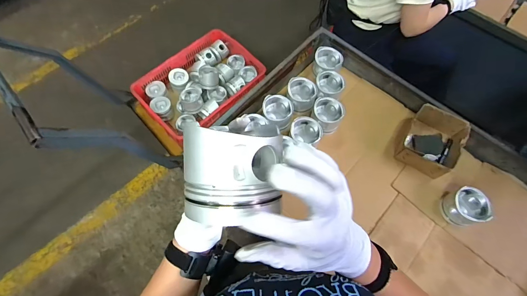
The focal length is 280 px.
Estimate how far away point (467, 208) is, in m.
0.791
